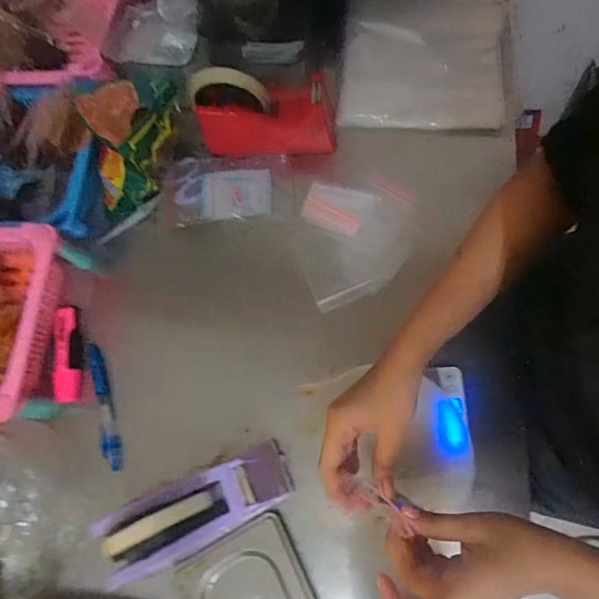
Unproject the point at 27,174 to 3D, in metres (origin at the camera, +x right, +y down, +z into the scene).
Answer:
(-0.330, -0.157, 0.615)

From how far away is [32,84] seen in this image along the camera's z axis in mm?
614

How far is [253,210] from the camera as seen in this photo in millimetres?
551

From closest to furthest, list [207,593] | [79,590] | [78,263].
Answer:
[207,593] → [79,590] → [78,263]

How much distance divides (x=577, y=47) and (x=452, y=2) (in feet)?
1.572

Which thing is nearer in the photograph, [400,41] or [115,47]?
[400,41]

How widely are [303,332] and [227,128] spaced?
251mm

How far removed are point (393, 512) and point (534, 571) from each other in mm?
97

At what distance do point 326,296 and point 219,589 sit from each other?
29.1 cm

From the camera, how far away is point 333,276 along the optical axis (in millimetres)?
507

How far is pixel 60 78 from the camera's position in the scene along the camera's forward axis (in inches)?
23.41

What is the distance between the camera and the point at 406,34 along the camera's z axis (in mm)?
548

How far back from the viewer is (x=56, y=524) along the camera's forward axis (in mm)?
442

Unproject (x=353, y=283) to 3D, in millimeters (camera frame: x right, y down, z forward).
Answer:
(62, -18, 499)

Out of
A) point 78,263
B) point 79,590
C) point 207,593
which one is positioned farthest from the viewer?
point 78,263

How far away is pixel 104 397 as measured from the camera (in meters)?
0.534

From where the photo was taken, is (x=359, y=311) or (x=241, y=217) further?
(x=241, y=217)

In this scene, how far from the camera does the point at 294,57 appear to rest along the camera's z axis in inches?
23.75

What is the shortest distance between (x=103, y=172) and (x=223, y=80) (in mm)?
170

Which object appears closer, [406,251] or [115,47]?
[406,251]

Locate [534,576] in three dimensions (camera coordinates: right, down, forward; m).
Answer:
(0.153, 0.179, 0.288)

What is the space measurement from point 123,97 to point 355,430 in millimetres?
443

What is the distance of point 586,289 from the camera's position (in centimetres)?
36.1
